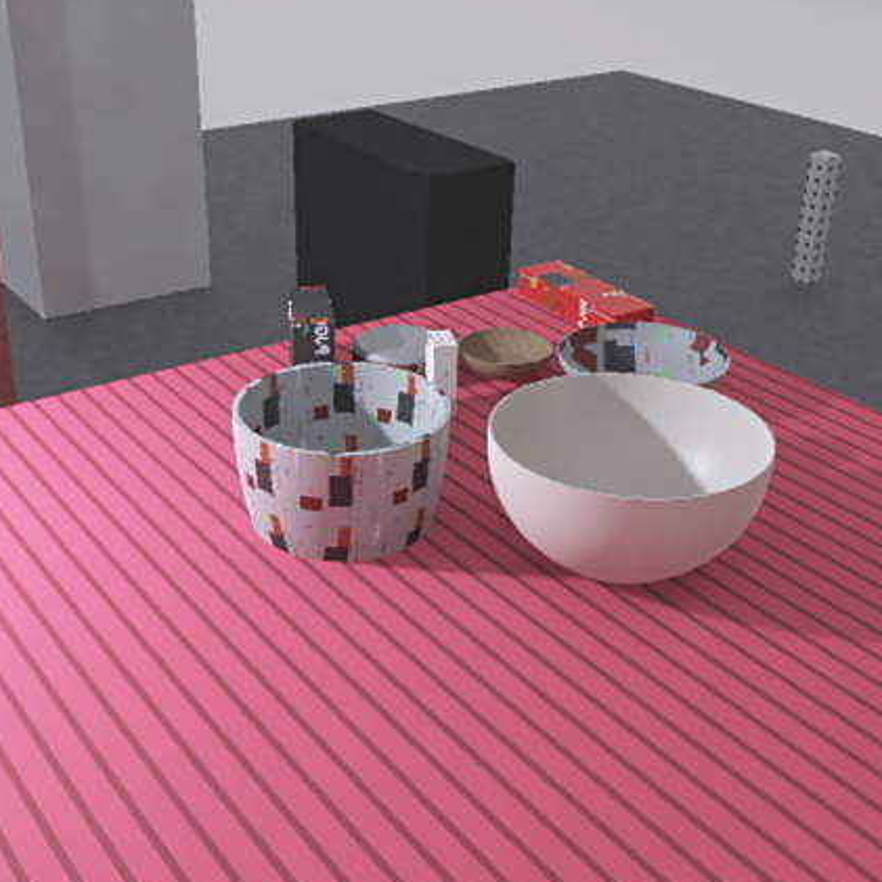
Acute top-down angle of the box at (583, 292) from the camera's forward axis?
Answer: 33°
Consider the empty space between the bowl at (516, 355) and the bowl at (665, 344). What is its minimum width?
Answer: 12 millimeters
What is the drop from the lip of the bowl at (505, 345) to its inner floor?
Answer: 19 millimeters
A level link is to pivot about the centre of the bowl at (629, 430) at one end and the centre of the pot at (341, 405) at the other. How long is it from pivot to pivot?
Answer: 201 millimeters
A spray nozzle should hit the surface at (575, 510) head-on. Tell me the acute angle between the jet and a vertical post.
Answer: 86°
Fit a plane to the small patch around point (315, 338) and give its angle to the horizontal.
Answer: 90°
